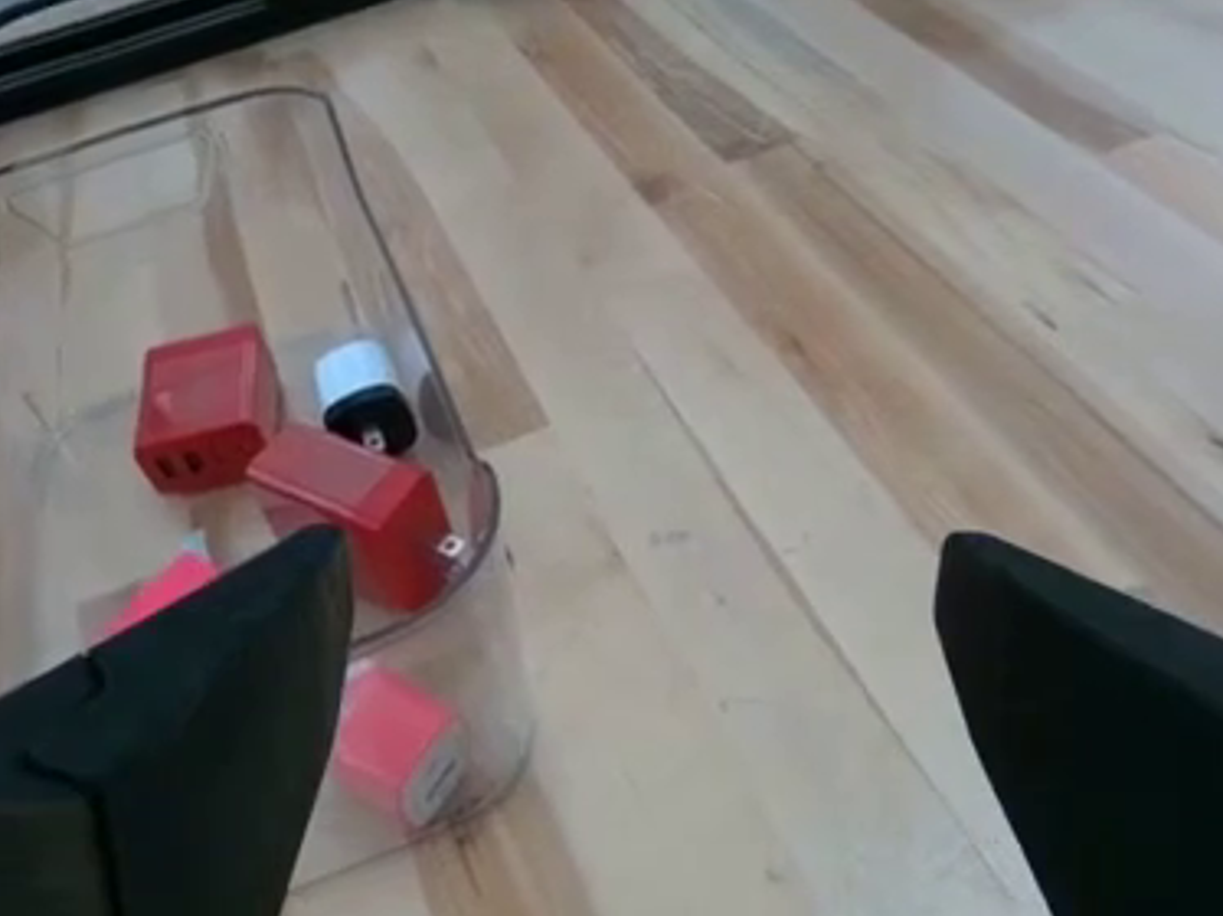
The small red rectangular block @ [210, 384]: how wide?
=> 5.1 centimeters
